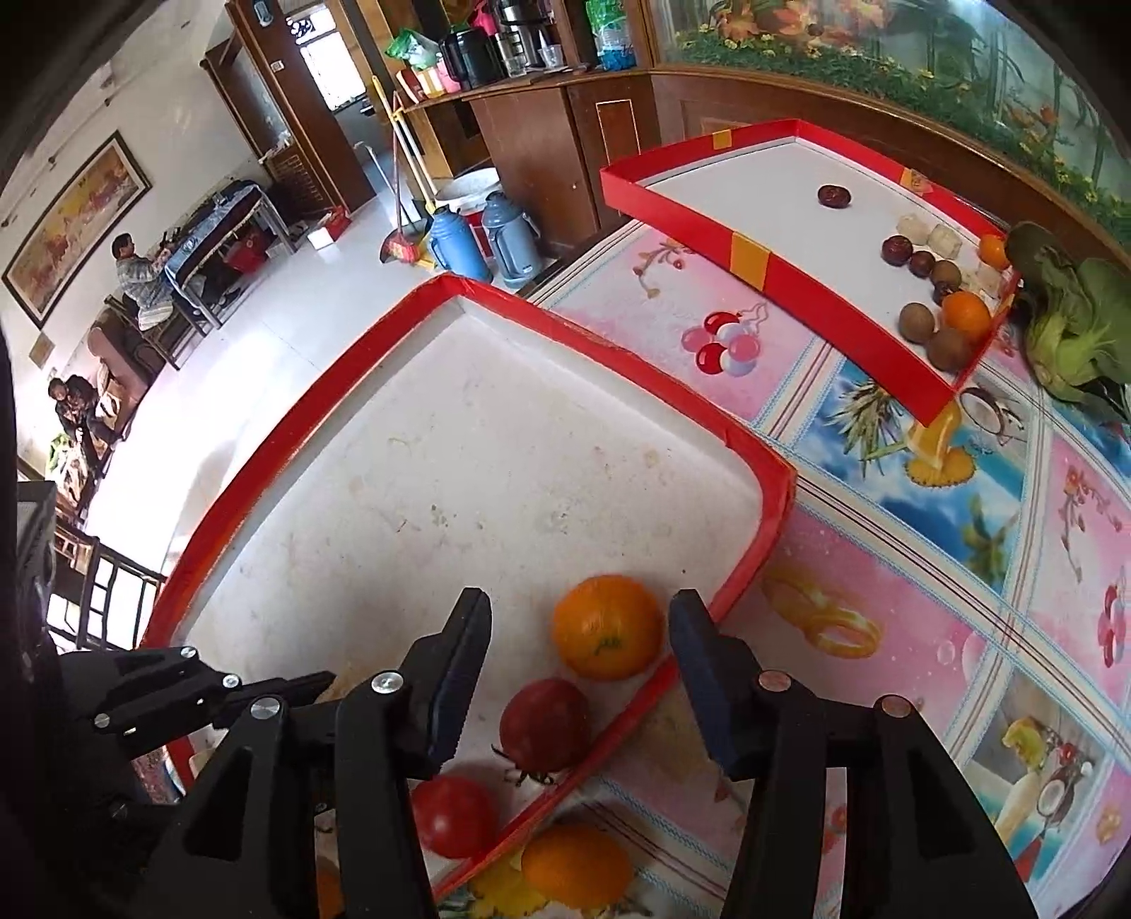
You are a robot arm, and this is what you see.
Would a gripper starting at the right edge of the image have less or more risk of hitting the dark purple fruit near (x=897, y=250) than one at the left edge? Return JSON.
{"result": "more"}
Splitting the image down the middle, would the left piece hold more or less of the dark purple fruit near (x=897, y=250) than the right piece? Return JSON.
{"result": "less"}
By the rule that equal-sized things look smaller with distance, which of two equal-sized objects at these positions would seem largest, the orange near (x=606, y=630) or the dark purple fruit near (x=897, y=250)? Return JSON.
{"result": "the orange"}
